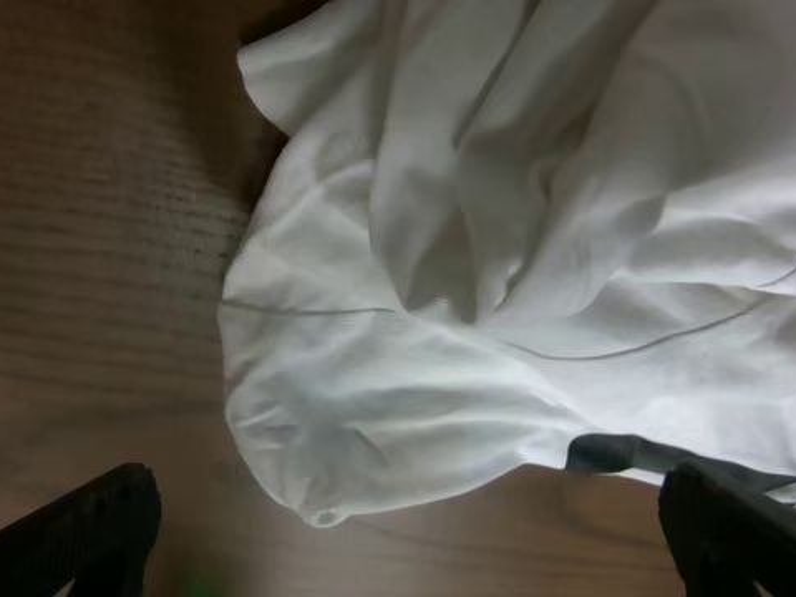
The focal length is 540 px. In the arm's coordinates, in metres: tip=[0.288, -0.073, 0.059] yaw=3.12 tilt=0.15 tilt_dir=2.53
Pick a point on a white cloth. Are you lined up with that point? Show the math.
White cloth: pixel (594, 237)
Spot straight below the gripper: (387, 356)
Gap right in the picture: about 0.029 m
Gap up in the picture: about 0.045 m
Picture right, in the arm's axes = (cos(yaw), sin(yaw)) = (cos(3.12), sin(3.12)) = (-1.000, 0.022)
Picture up, in the arm's axes = (-sin(yaw), cos(yaw)) = (-0.022, -1.000)
Move = gap right * picture right + gap up * picture up = 0.029 * (-1.000, 0.022) + 0.045 * (-0.022, -1.000) = (-0.030, -0.044) m
Target = tip + move = (0.288, -0.073) + (-0.030, -0.044) = (0.258, -0.117) m
Length of the move = sqrt((-0.030)^2 + (-0.044)^2) = 0.053 m
Lined up (within 0.02 m)? 0.053 >= 0.02, so no
